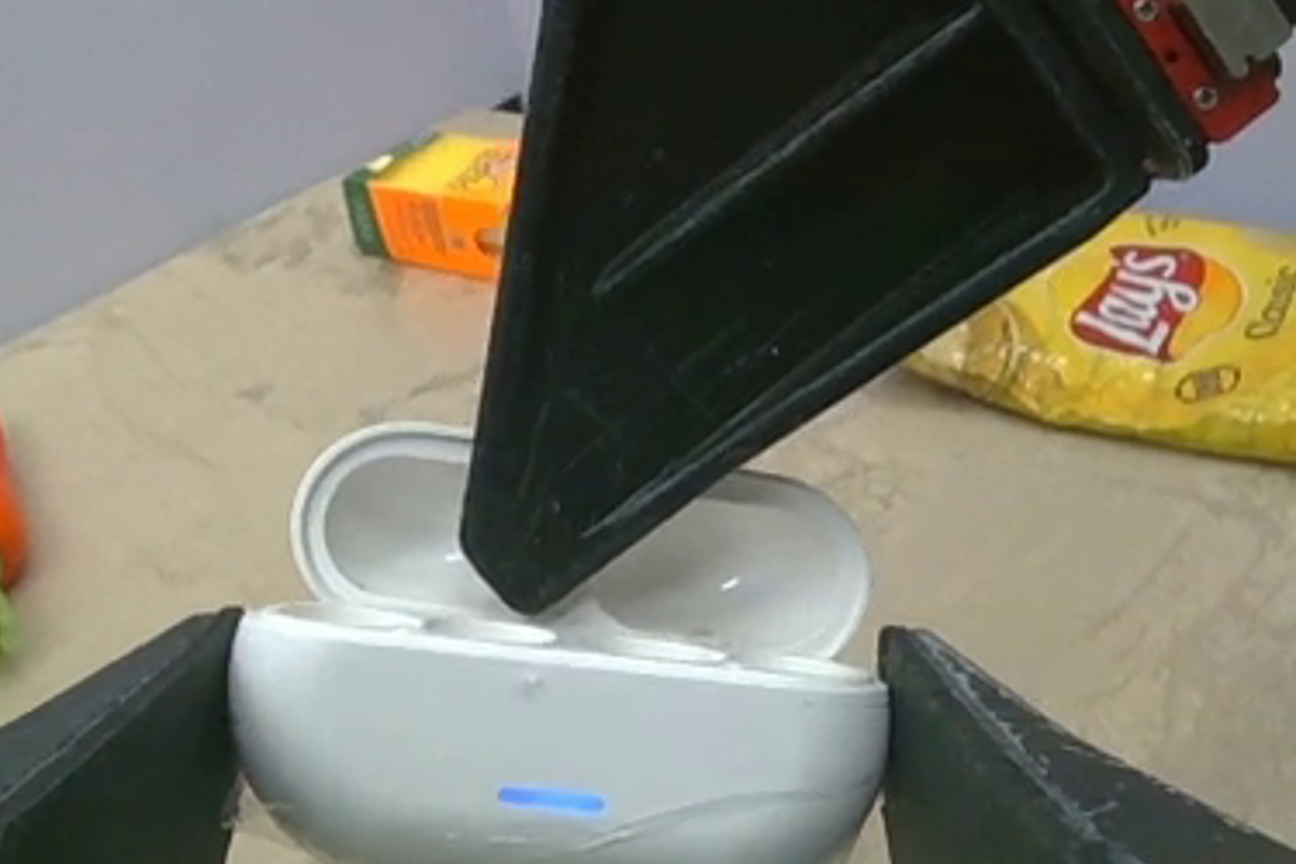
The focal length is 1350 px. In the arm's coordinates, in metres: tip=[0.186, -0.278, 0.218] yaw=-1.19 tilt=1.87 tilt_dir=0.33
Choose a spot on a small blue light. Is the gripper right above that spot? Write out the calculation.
Small blue light: pixel (551, 803)
Going straight down, the gripper lands: below the image
Gap right in the image ≈ 0.001 m
Gap up in the image ≈ -0.024 m (measured parallel to the ground, though from here the point appears above the landing spot)
Image right, in the arm's axes = (cos(yaw), sin(yaw)) = (cos(-1.19), sin(-1.19)) = (0.372, -0.928)
Image up, in the arm's axes = (-sin(yaw), cos(yaw)) = (0.928, 0.372)
Move = gap right × image right + gap up × image up = 0.001 × (0.372, -0.928) + (-0.024) × (0.928, 0.372) = (-0.022, -0.010) m
Goal = tip + move = (0.186, -0.278) + (-0.022, -0.010) = (0.164, -0.288) m
Length of the move = √((-0.022)² + (-0.010)²) = 0.024 m
Lined up (within 0.02 m)? 0.024 ≥ 0.02, so no
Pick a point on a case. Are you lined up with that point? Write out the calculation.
Case: pixel (679, 775)
Going straight down, the gripper lands: below the image
Gap right in the image ≈ 0.013 m
Gap up in the image ≈ -0.022 m (measured parallel to the ground, though from here the point appears above the landing spot)
Image right, in the arm's axes = (cos(yaw), sin(yaw)) = (cos(-1.19), sin(-1.19)) = (0.372, -0.928)
Image up, in the arm's axes = (-sin(yaw), cos(yaw)) = (0.928, 0.372)
Move = gap right × image right + gap up × image up = 0.013 × (0.372, -0.928) + (-0.022) × (0.928, 0.372) = (-0.016, -0.020) m
Goal = tip + move = (0.186, -0.278) + (-0.016, -0.020) = (0.170, -0.298) m
Length of the move = √((-0.016)² + (-0.020)²) = 0.026 m
Lined up (within 0.02 m)? 0.026 ≥ 0.02, so no
